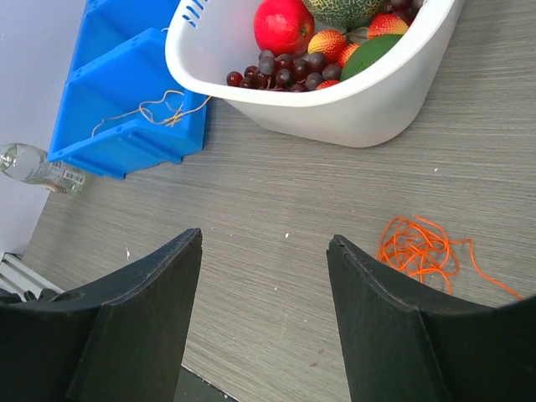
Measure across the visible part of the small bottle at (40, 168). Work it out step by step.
True size ≈ 6.0 cm
Opposite edges: (36, 184), (46, 151)
Apparent size = √((46 - 36)² + (184 - 151)²) = 34 px
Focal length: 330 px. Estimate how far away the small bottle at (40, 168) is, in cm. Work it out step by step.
Distance from the camera = focal length · true size / apparent size = 330 · 6.0 / 34 = 58.2 cm
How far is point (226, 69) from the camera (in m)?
0.40
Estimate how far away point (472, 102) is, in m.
0.33
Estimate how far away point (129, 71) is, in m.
0.51
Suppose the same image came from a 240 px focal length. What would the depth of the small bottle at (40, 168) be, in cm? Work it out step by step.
Distance from the camera = focal length · true size / apparent size = 240 · 6.0 / 34 = 42.4 cm
